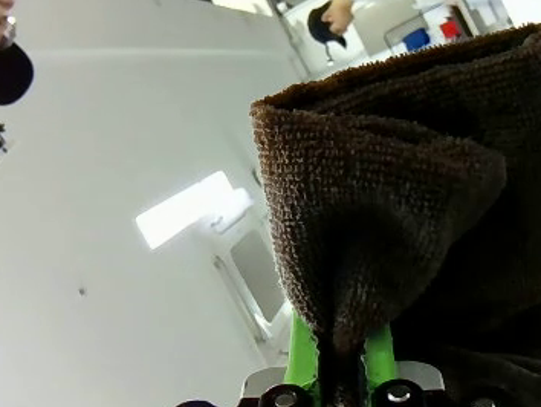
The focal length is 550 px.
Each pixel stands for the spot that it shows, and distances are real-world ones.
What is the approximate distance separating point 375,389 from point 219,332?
2.835 meters

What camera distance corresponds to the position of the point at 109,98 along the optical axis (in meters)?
2.821

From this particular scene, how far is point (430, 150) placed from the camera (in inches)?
4.53

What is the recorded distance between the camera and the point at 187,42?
382.0cm

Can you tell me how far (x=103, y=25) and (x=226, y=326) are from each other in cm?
182.5

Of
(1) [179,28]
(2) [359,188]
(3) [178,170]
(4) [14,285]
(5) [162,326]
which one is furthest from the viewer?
(1) [179,28]

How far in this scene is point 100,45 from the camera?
2930 millimetres

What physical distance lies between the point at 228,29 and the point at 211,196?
75.24 inches

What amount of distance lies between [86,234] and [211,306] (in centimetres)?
83.6

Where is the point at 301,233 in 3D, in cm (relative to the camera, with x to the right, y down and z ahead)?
(0.7, 0.7, 12.1)

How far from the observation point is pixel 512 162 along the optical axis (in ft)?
0.416

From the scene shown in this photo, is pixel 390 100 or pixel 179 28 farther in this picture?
pixel 179 28

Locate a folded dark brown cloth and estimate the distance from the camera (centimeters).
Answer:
[445, 187], 11.4 centimeters

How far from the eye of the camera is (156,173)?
9.642 ft

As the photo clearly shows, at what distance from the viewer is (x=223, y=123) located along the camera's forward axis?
12.491ft

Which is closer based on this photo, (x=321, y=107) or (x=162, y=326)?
(x=321, y=107)

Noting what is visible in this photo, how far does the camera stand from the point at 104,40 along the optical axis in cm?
297.9

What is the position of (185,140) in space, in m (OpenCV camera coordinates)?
(-0.513, -0.376, 3.308)
